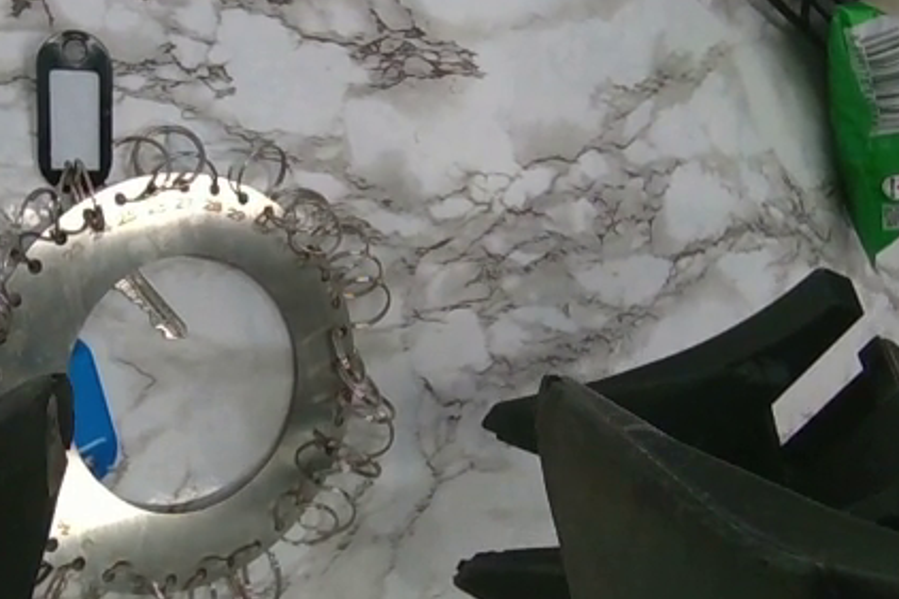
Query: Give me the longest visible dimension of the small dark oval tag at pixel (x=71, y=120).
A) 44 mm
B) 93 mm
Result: A
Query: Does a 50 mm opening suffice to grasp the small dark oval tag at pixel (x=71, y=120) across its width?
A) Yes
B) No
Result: A
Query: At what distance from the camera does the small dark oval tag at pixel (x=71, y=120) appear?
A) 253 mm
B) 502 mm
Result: A
